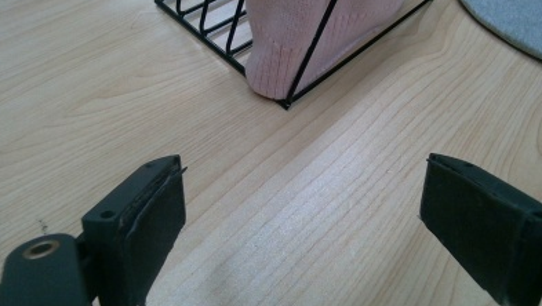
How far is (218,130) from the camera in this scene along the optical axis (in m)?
0.190

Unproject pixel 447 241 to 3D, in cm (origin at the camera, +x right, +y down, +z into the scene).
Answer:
(5.3, 2.6, 8.9)

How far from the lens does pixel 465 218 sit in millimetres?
80

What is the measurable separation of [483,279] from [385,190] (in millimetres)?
98

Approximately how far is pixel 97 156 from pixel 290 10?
139 millimetres

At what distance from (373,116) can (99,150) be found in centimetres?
17.4

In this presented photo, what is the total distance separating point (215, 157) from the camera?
0.180m

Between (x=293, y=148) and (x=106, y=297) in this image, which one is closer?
(x=106, y=297)

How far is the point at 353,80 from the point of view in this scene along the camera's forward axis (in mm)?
216

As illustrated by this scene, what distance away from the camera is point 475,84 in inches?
8.56

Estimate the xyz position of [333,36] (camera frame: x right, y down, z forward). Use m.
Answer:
(0.039, -0.074, 0.189)

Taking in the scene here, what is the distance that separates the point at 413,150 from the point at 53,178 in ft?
0.705

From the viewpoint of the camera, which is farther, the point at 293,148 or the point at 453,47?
the point at 453,47

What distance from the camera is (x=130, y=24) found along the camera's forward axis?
24.1cm

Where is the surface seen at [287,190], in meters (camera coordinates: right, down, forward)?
(0.009, 0.022, 0.171)

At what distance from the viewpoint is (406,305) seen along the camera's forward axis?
141 millimetres

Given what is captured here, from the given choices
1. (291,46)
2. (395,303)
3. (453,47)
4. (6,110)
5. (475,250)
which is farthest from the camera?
(453,47)

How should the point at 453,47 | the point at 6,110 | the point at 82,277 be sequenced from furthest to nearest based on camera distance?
1. the point at 453,47
2. the point at 6,110
3. the point at 82,277

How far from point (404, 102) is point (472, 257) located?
0.485ft

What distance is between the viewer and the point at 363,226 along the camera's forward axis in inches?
6.32

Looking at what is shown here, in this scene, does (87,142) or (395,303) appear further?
(87,142)

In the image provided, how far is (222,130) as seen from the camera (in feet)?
0.625

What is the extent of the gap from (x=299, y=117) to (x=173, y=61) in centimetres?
10.5
